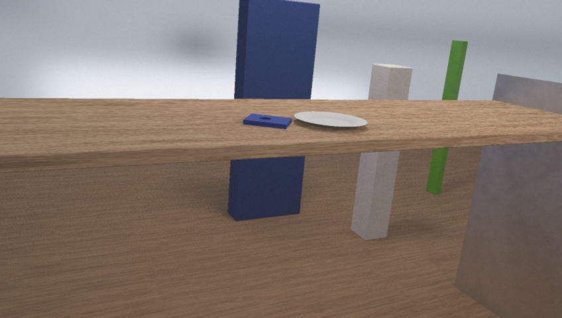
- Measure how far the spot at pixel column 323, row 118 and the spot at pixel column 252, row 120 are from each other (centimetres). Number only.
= 23.5
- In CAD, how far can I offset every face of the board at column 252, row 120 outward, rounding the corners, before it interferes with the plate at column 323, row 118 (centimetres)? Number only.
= 0.8
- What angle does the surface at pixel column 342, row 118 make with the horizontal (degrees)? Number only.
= 9
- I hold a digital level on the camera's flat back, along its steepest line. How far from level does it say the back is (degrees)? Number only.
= 74
